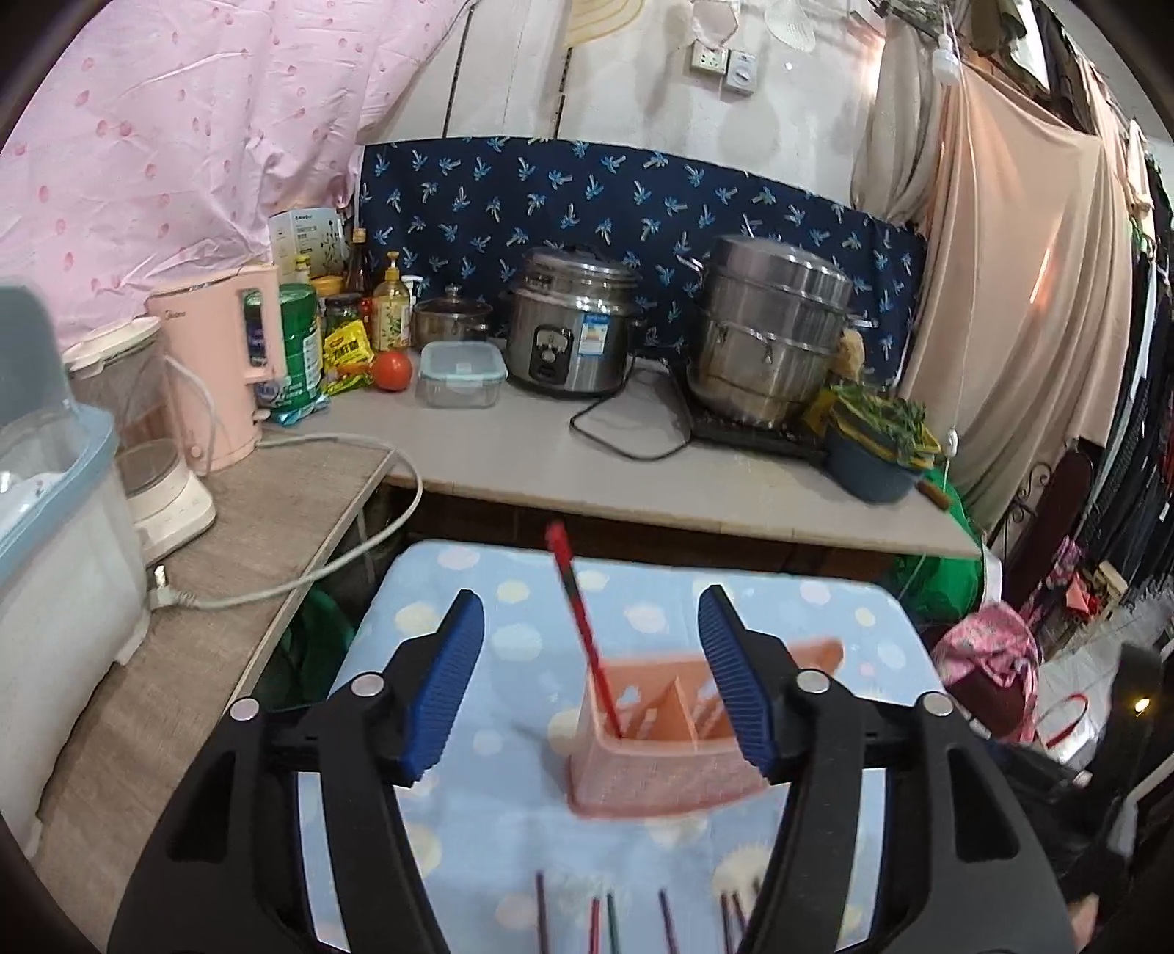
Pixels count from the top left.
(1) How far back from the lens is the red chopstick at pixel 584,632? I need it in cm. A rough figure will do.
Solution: Somewhere near 23 centimeters.
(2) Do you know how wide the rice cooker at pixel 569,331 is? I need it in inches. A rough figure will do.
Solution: It's about 9 inches across.
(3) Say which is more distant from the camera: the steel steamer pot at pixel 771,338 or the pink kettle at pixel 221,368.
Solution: I'd go with the steel steamer pot.
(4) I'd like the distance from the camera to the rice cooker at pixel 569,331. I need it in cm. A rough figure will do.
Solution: 76 centimeters or so.
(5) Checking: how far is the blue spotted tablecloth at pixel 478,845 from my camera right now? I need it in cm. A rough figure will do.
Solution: Roughly 24 centimeters from the viewpoint.
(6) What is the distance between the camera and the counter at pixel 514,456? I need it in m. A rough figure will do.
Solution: 0.65 meters.
